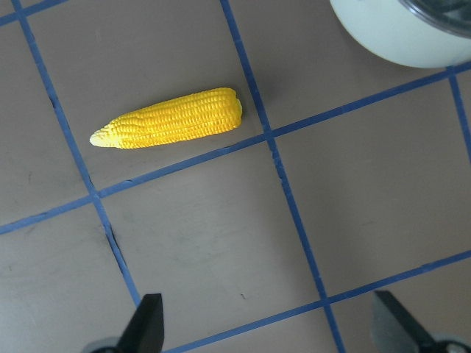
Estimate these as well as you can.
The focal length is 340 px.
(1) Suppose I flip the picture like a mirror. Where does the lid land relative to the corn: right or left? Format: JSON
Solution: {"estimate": "left"}
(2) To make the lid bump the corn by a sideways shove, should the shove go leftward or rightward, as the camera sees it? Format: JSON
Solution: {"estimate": "leftward"}
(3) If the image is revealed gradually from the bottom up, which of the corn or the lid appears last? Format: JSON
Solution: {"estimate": "the lid"}
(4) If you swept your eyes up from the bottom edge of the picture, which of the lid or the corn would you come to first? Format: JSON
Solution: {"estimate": "the corn"}
